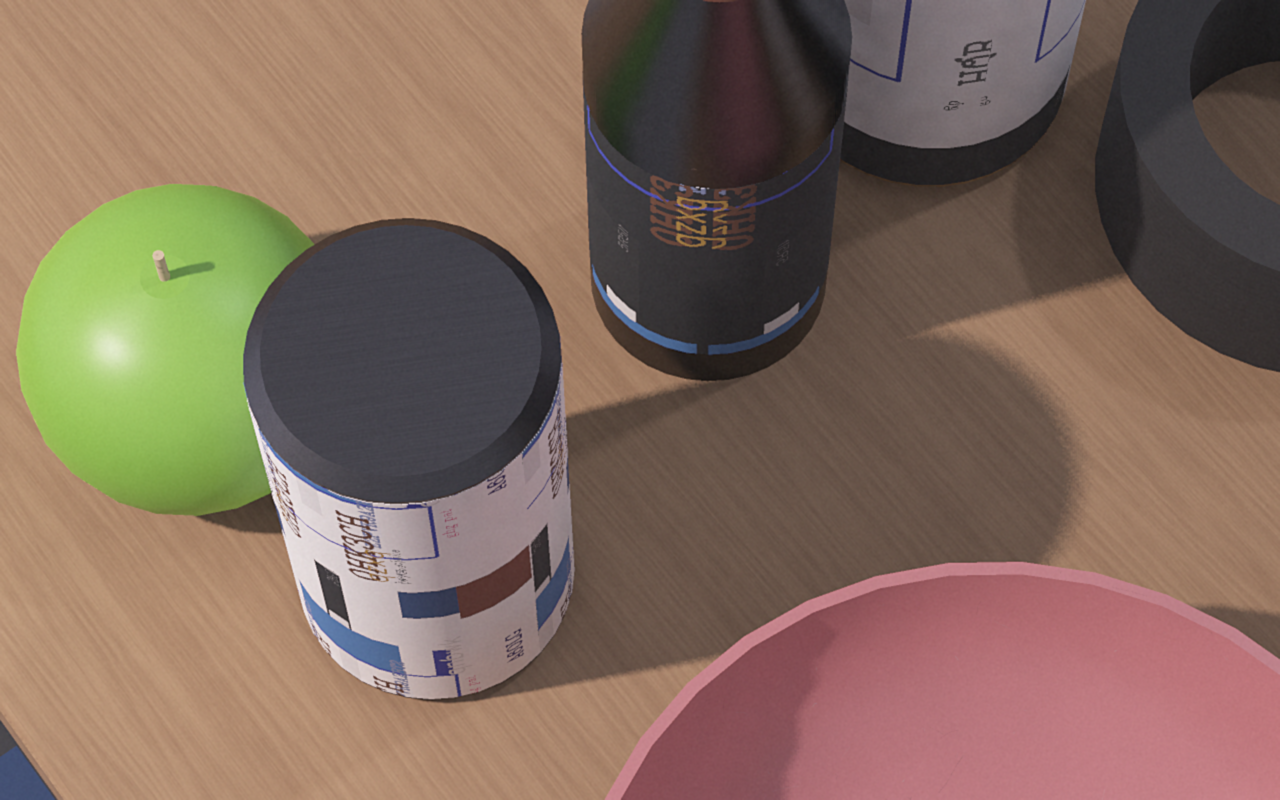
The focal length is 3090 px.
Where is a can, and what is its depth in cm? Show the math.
Pixel: (416, 453)
Endpoints: (273, 495), (565, 422)
Size in pixels = √((565 − 273)² + (495 − 422)²) = 301 px
Actual size ≈ 6.4 cm
Depth = focal length × actual size / size in pixels = 3090 × 6.4 / 301 = 65.7 cm
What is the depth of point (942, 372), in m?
0.768
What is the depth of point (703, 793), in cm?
69.3
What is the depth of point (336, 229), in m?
0.787
